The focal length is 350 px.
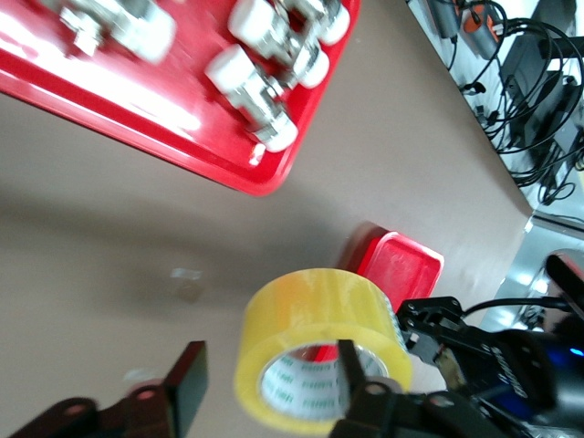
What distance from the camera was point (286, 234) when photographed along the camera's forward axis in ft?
1.58

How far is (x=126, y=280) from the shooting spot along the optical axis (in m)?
0.36

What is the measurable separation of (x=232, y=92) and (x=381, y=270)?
44.7 cm

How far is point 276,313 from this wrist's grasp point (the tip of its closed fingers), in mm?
65

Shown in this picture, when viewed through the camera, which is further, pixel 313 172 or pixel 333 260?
pixel 333 260

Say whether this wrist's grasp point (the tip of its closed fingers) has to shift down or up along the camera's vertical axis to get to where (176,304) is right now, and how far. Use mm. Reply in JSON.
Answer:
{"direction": "down", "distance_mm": 32}

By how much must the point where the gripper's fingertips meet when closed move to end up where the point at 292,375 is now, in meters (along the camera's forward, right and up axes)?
(0.114, 0.008, -0.058)

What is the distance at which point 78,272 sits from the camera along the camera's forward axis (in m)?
0.33

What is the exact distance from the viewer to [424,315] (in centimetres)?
31.0

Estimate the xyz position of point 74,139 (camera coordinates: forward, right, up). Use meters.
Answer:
(0.293, -0.184, 0.070)

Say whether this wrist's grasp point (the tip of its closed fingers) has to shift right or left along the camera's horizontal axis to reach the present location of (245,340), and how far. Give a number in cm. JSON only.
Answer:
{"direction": "left", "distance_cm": 2.3}

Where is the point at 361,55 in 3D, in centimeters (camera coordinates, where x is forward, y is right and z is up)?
(45.8, 8.7, 21.9)

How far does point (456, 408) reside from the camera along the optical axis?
10.1cm

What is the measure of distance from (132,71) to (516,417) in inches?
15.25

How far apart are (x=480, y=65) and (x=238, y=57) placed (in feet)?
1.76

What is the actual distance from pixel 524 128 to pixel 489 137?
0.14 meters

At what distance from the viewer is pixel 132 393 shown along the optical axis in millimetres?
114

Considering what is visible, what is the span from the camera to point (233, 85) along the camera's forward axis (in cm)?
31.9

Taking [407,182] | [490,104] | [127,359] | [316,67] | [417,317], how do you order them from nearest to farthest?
1. [417,317]
2. [316,67]
3. [127,359]
4. [407,182]
5. [490,104]

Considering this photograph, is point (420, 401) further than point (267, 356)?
No

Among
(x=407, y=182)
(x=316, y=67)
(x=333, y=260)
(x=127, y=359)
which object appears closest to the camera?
(x=316, y=67)

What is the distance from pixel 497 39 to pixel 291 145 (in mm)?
489

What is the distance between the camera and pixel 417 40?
0.52m

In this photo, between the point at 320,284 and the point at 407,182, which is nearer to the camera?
the point at 320,284

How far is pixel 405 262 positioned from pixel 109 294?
1.753ft

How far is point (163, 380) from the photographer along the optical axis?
125 millimetres

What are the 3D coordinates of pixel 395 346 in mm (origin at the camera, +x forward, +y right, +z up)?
(218, 62, -76)
